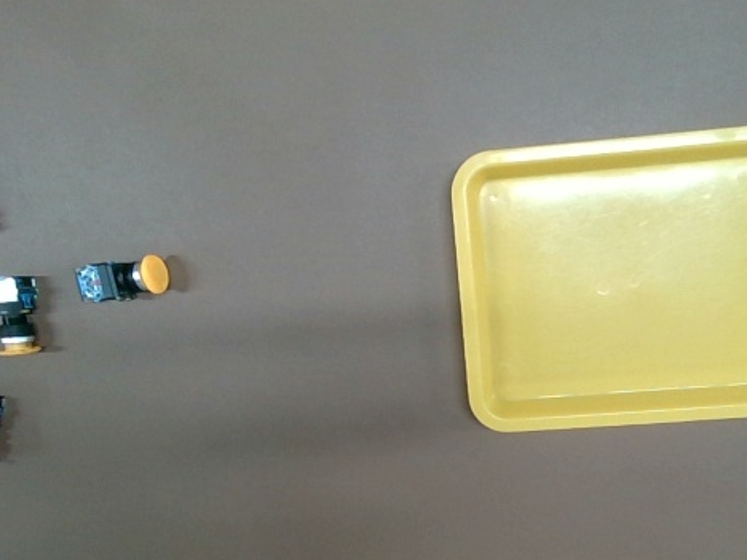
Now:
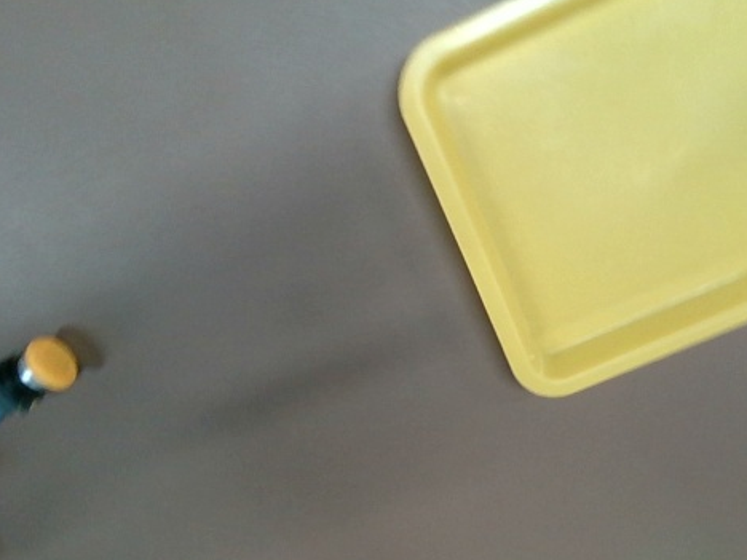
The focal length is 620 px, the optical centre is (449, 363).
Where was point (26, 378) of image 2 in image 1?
[135, 276]
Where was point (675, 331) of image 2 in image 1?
[598, 411]
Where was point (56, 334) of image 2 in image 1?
[166, 258]
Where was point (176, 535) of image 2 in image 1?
[175, 441]
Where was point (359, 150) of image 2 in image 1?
[417, 208]
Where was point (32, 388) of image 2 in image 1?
[137, 284]
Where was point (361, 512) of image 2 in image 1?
[318, 477]
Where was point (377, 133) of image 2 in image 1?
[432, 201]
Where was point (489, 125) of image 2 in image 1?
[508, 221]
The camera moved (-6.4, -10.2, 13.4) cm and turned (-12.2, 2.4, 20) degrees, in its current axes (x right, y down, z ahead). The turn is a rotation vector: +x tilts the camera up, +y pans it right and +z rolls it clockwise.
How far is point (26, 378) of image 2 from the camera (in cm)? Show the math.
In image 1: (135, 276)
Lens distortion: small
With the camera's turn undone = (135, 276) rotated by (12.2, -2.4, -20) degrees = (55, 262)
Disparity in y = 262 - 378 = -116 px
Pixels from centre = 262 - 363 = -101 px
Depth = (focal length * move down - pixels from centre * move ahead) / disparity = (620 * (-10.2) - (-101) * 13.4) / (-116) = (-6324 - (-1353.4)) / (-116) = -4970.6 / (-116) = 42.9 cm
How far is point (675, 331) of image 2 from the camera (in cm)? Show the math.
In image 1: (598, 411)
Lens distortion: small
With the camera's turn undone = (598, 411) rotated by (12.2, -2.4, -20) degrees = (558, 231)
Disparity in x = 558 - 675 = -117 px
Pixels from centre = 558 - 449 = 109 px
Depth = (focal length * move right - pixels from centre * move ahead) / disparity = (620 * (-6.4) - 109 * 13.4) / (-117) = (-3968 - 1460.6) / (-117) = -5428.6 / (-117) = 46.4 cm
